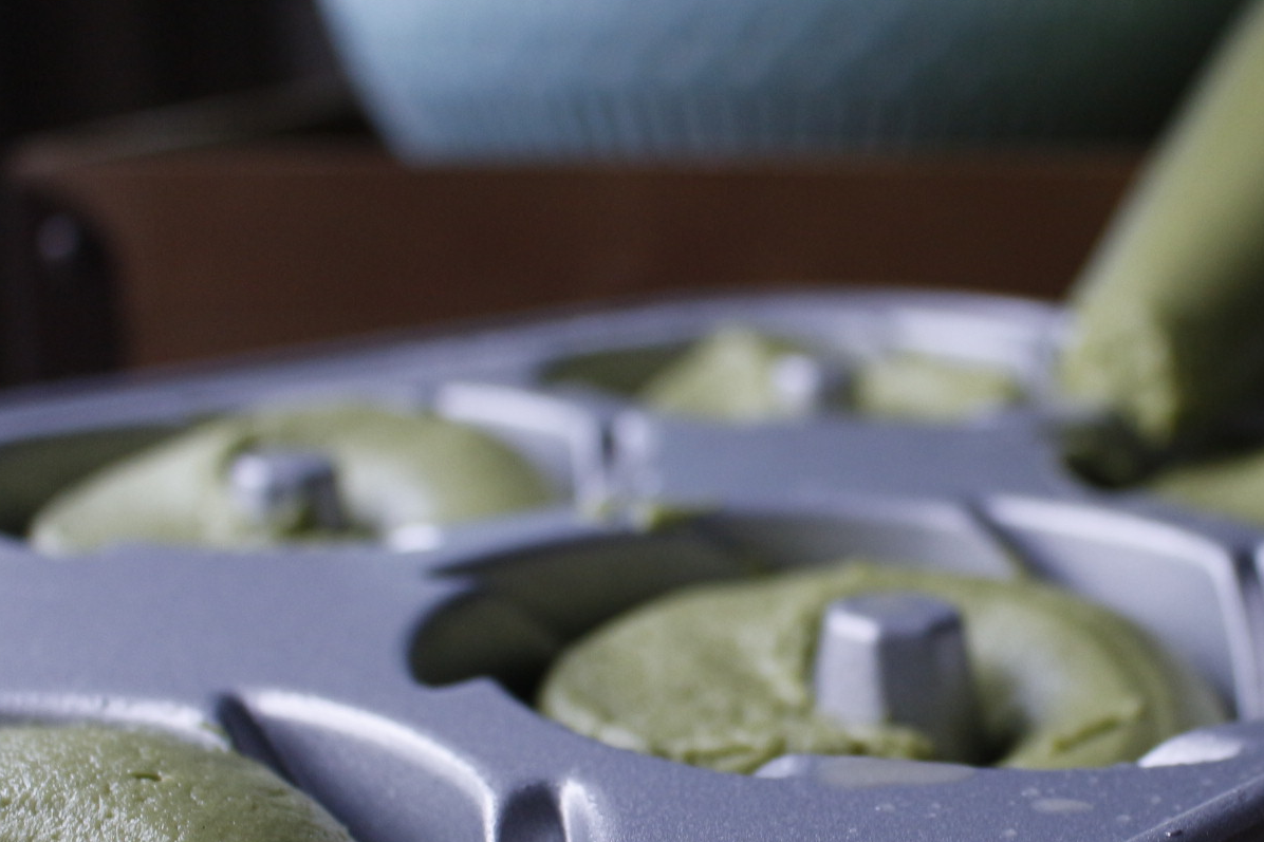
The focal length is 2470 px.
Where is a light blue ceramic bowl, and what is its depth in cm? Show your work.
Position in the image: (765, 15)
Endpoints: (321, 6), (1226, 15)
Apparent size = sqrt((1226 - 321)**2 + (15 - 6)**2) = 905 px
Actual size ~ 25.1 cm
Distance = focal length * actual size / apparent size = 2470 * 25.1 / 905 = 68.5 cm
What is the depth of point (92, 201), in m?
0.670
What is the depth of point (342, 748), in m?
0.371
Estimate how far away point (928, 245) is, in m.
0.678
